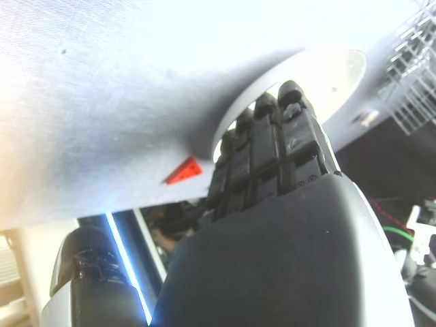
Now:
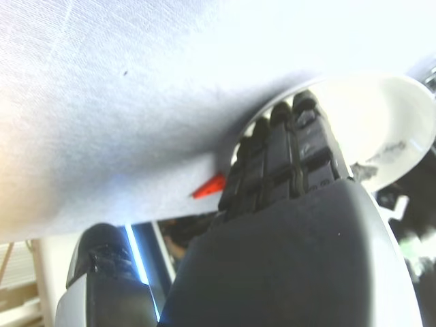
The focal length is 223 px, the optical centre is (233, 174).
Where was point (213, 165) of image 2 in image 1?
[183, 149]
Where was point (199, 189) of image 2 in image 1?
[171, 174]
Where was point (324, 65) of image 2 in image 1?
[278, 43]
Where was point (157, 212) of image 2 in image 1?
[131, 199]
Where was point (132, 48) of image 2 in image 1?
[66, 25]
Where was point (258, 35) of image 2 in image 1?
[200, 11]
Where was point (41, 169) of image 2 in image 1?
out of view
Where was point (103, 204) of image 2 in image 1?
[69, 191]
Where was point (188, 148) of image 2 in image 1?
[149, 130]
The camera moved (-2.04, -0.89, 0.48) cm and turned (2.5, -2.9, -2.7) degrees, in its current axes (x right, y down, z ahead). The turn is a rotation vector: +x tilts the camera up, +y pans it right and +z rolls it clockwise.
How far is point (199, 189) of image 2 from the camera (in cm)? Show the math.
Match in image 1: (171, 174)
Lens distortion: small
Corrected for the turn = (171, 174) rotated by (-2.5, 2.9, 2.7) degrees = (183, 181)
Parallax in x = 183 − 199 = -16 px
Pixels from centre = 183 − 233 = -50 px
Depth = (focal length × move right − pixels from centre × move ahead) / parallax = (223 × (-2.04) − (-50) × 0.48) / (-16) = (-454.92 − (-24)) / (-16) = -430.92 / (-16) = 26.9 cm
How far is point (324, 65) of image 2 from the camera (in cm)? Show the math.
Match in image 1: (278, 43)
Lens distortion: small
Corrected for the turn = (278, 43) rotated by (-2.5, 2.9, 2.7) degrees = (294, 57)
Parallax in x = 294 − 324 = -30 px
Pixels from centre = 294 − 233 = 61 px
Depth = (focal length × move right − pixels from centre × move ahead) / parallax = (223 × (-2.04) − 61 × 0.48) / (-30) = (-454.92 − 29.28) / (-30) = -484.2 / (-30) = 16.1 cm
